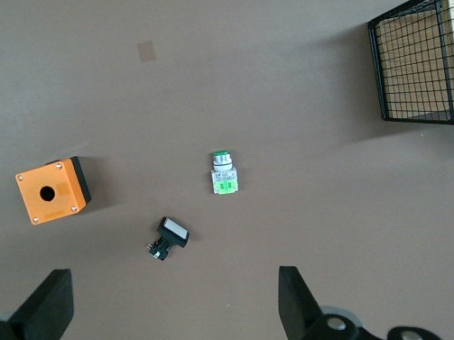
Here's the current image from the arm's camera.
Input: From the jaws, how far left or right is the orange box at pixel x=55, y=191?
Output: 7.6 inches to the left, approximately.
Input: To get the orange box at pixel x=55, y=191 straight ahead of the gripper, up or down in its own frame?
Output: Shift down.
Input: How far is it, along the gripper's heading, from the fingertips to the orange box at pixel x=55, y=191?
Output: Approx. 12.8 inches.
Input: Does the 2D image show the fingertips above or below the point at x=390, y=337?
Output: In the 2D image, the fingertips are above the point at x=390, y=337.
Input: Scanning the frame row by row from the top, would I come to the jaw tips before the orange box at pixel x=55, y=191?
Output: No.
